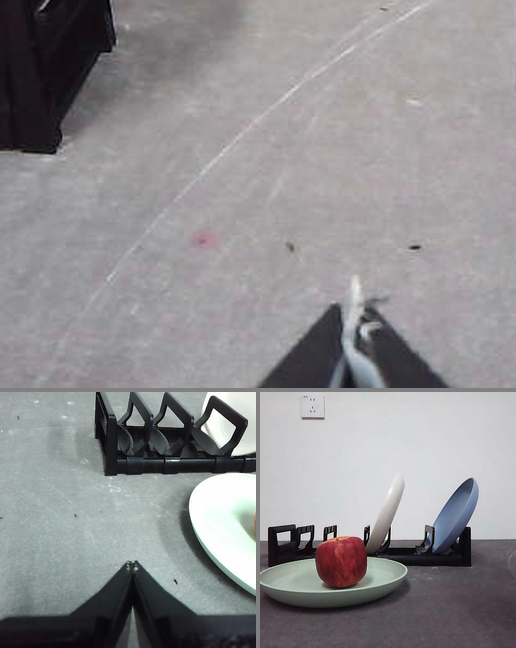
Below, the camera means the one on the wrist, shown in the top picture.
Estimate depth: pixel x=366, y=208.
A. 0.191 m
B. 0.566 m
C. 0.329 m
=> C.
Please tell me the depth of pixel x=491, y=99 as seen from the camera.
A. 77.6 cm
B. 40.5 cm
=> B.
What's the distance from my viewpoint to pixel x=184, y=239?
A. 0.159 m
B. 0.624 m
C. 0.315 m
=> C.
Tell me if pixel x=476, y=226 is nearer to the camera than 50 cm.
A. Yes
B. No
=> A.
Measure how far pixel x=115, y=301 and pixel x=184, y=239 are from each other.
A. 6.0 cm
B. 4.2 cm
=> B.
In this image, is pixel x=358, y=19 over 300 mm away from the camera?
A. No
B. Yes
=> B.
